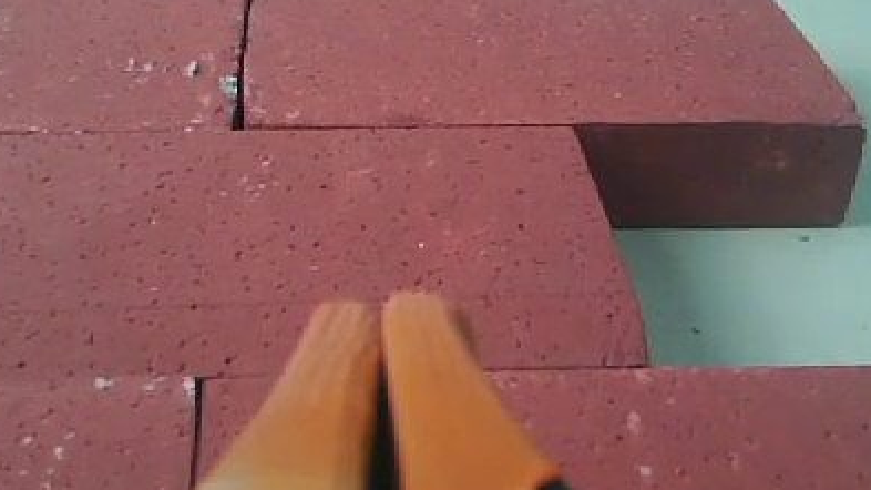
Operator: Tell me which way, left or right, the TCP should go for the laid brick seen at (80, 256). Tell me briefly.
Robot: Compared with the jaws, the laid brick seen at (80, 256) is off to the left.
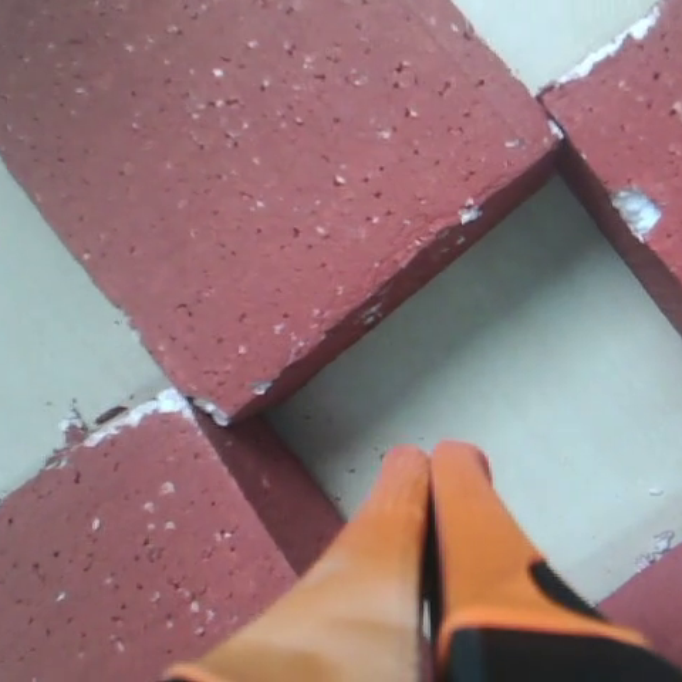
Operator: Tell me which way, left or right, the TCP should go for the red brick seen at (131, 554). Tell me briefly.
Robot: Compared with the jaws, the red brick seen at (131, 554) is off to the left.
